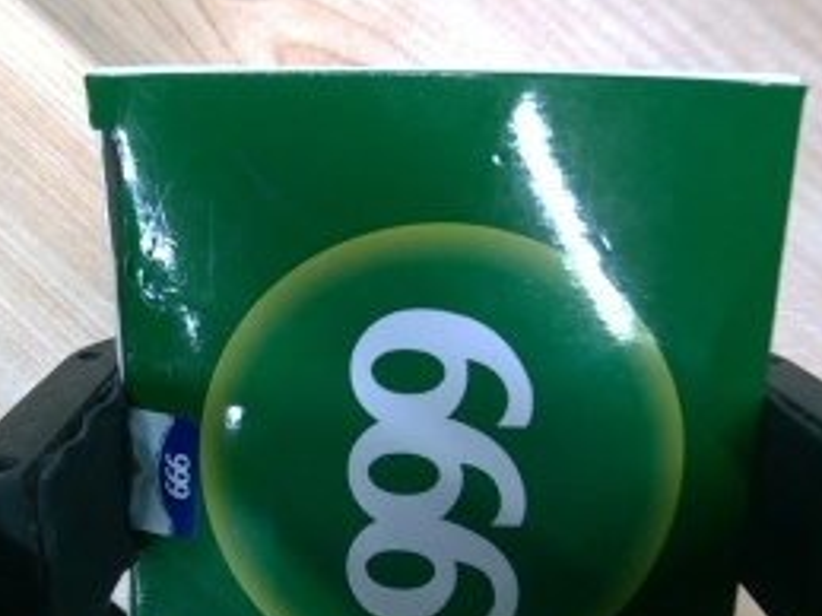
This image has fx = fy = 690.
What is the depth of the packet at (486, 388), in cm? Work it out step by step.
Real size: about 7.3 cm
Edge pixels: (128, 388), (763, 388)
Size in pixels = 763 - 128 = 635 px
Distance = focal length * real size / size in pixels = 690 * 7.3 / 635 = 7.9 cm
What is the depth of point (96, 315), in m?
0.167
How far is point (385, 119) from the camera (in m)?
0.073
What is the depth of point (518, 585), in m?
0.081
